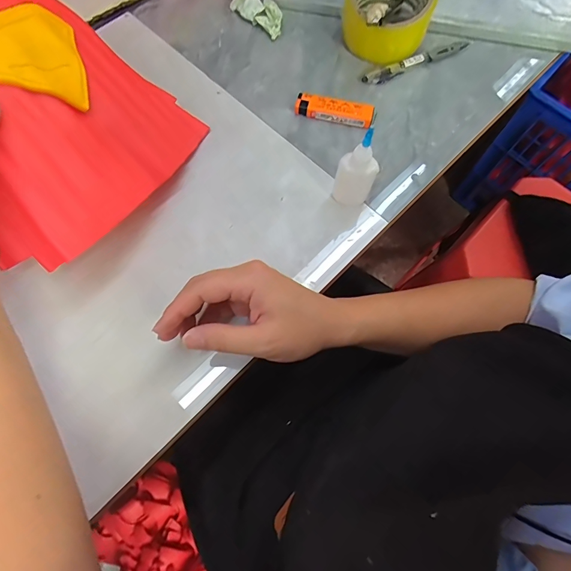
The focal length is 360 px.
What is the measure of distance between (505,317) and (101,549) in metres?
0.89

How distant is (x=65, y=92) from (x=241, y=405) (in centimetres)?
34.0

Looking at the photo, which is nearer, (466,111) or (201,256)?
(201,256)

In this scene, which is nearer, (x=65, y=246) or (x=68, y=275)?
(x=65, y=246)

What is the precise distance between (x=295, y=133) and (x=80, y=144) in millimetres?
200

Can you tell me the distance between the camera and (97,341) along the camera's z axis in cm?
29.7

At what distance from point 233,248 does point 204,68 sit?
0.23 metres

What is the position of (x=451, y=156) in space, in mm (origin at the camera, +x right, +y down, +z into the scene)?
(168, -131, 365)

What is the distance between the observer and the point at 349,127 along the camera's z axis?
37.4cm

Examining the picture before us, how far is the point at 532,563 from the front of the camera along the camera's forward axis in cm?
15.5

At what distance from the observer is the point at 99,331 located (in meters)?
0.30

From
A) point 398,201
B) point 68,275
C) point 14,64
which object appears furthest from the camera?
point 398,201

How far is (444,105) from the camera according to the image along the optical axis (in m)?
0.39

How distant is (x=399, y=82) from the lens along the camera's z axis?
1.296 feet

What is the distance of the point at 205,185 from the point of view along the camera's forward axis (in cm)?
34.7

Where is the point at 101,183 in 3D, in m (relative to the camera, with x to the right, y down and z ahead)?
(-0.144, -0.080, 0.283)

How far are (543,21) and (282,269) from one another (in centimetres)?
42.7

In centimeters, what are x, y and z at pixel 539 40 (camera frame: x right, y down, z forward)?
(29.5, -28.5, 41.8)

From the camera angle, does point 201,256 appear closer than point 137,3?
Yes

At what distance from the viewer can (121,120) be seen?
0.986 feet

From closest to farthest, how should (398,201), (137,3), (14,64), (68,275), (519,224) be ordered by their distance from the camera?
(14,64), (68,275), (398,201), (137,3), (519,224)

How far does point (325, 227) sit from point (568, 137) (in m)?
0.87

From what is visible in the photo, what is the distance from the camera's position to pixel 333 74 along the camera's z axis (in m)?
0.41
